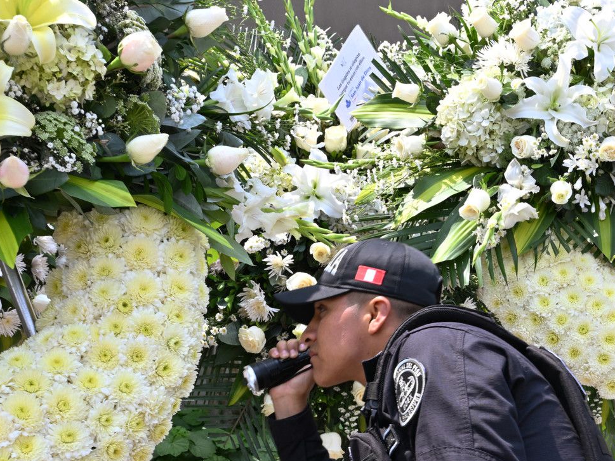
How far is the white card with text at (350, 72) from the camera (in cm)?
250.6
